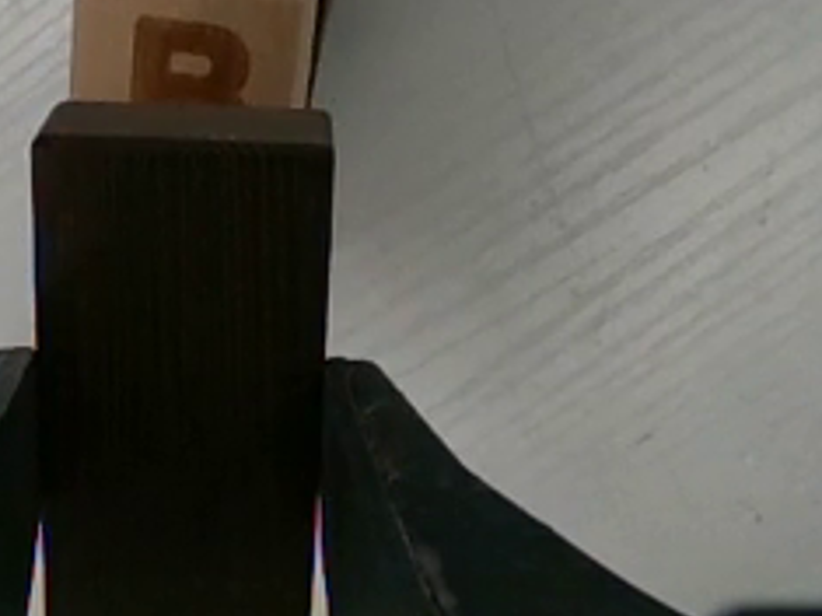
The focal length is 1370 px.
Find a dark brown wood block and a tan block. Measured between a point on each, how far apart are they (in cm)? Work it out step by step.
Dark brown wood block: at (183, 218), depth ≈ 13.3 cm
Tan block: at (173, 26), depth ≈ 17.7 cm
Difference in the image plane ≈ 2.5 cm
Depth difference = 17.7 - 13.3 = 4.4 cm
Total distance = √(difference in the image plane² + depth difference²) = √(2.5² + 4.4²) = 5.1 cm
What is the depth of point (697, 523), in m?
0.253
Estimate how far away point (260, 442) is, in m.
0.141
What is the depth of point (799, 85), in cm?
22.6
